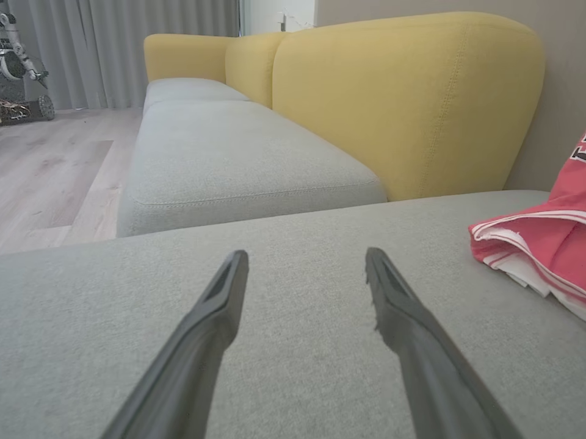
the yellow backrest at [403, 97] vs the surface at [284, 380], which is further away It's the yellow backrest at [403, 97].
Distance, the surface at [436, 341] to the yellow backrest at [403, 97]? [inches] Best guess: 27.9 inches.
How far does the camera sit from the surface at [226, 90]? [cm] I'd say 196.0 centimeters.
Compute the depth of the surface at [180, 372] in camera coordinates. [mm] The depth is 61 millimeters.
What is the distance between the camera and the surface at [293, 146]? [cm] That's 77.3 centimeters.
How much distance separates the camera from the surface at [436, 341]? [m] Looks like 0.065 meters.
